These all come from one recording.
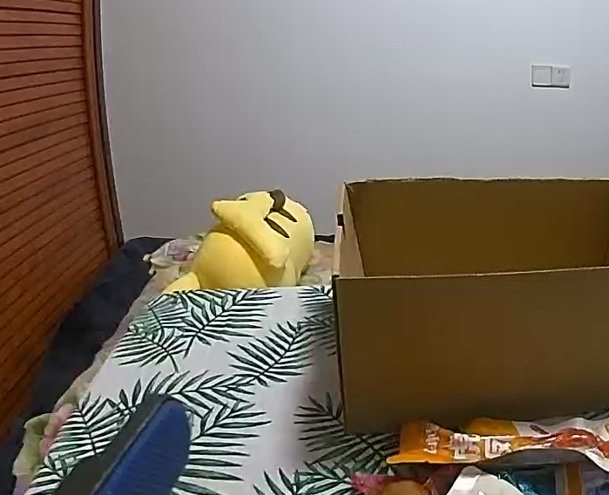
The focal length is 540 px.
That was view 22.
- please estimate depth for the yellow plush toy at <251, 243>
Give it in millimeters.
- Its depth is about 1076 mm.
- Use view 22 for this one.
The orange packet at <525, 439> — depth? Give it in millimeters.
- It's about 294 mm away.
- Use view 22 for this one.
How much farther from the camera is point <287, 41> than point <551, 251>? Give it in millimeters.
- Around 1510 mm, I think.
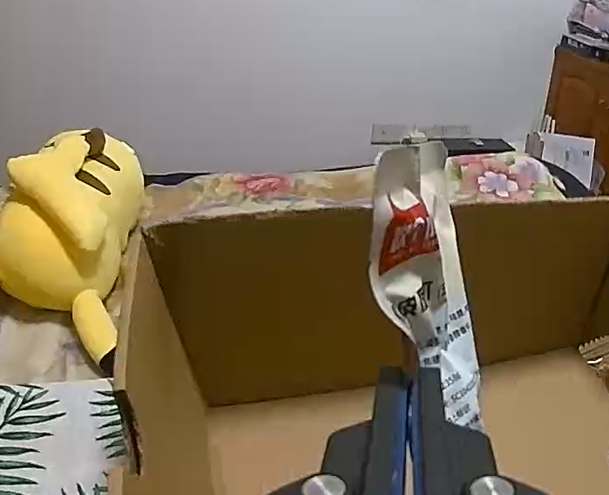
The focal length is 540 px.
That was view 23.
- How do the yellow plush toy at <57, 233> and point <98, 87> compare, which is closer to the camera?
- That's the yellow plush toy at <57, 233>.
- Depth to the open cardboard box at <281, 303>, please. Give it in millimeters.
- The depth is 288 mm.
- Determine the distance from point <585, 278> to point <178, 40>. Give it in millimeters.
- Around 1711 mm.
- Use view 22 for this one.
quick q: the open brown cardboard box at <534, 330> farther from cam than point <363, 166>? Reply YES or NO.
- NO
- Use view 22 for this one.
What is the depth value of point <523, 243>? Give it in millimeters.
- About 536 mm from the camera.
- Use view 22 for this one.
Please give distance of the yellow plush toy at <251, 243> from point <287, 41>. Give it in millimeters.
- My estimate is 1266 mm.
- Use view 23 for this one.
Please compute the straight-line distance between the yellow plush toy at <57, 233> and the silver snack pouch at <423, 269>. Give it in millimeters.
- Just about 724 mm.
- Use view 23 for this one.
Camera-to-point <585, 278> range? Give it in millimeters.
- 326 mm or so.
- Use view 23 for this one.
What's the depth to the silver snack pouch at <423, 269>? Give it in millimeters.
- The depth is 133 mm.
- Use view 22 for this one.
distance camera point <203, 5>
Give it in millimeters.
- Somewhere near 2021 mm.
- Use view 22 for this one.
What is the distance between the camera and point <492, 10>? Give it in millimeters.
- Around 1911 mm.
